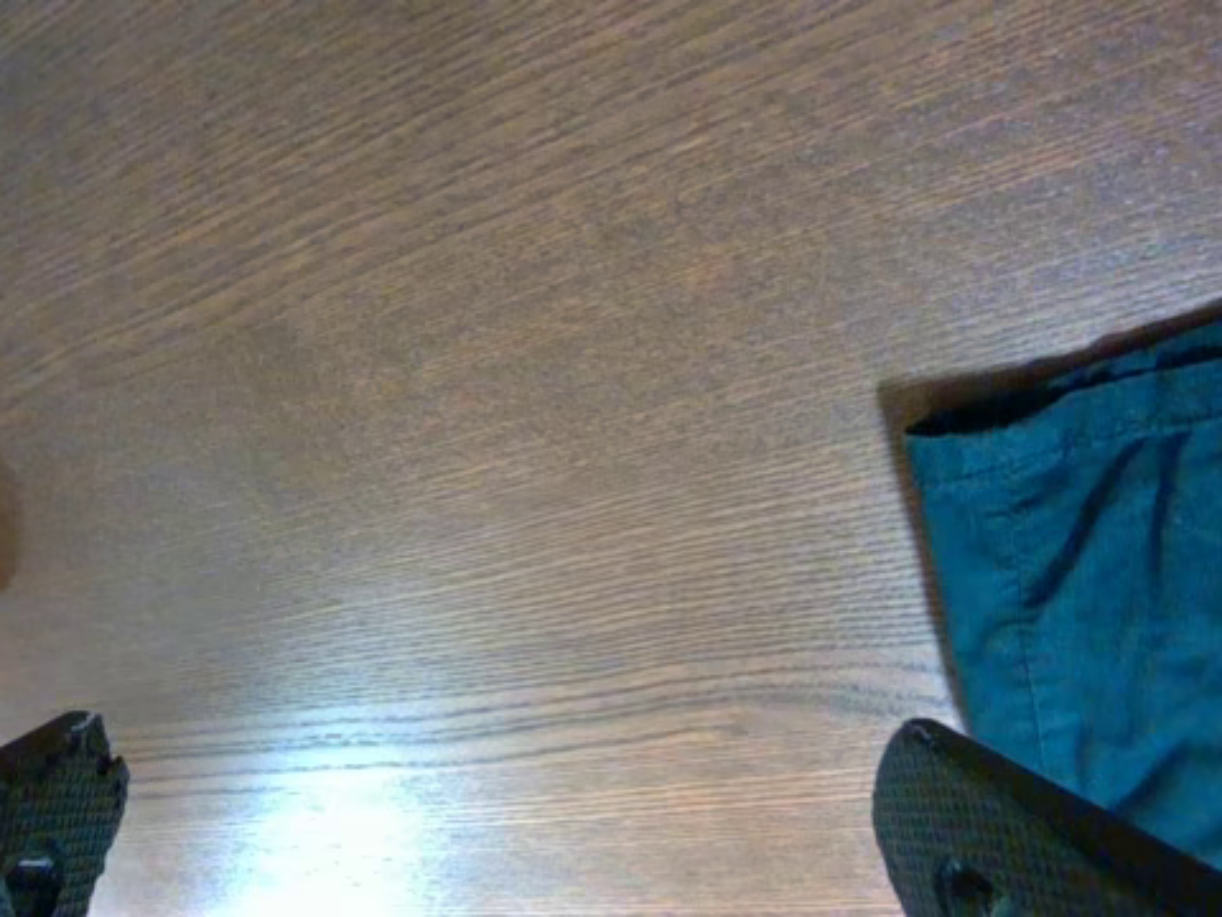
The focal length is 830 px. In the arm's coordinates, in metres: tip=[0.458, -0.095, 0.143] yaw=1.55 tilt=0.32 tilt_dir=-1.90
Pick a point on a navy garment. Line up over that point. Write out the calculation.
Navy garment: pixel (1118, 485)
Going straight down, the gripper lands at: (664, 414)
Error right in the picture ≈ 0.109 m
Error up in the picture ≈ -0.006 m
Picture right, in the arm's axes = (cos(yaw), sin(yaw)) = (cos(1.55), sin(1.55)) = (0.021, 1.000)
Picture up, in the arm's axes = (-sin(yaw), cos(yaw)) = (-1.000, 0.021)
Move = error right × picture right + error up × picture up = 0.109 × (0.021, 1.000) + (-0.006) × (-1.000, 0.021) = (0.008, 0.109) m
New position = tip + move = (0.458, -0.095) + (0.008, 0.109) = (0.466, 0.014) m
Distance to move = √(0.008² + 0.109²) = 0.109 m
Lined up before the move (within 0.02 m)? 0.109 ≥ 0.02, so no
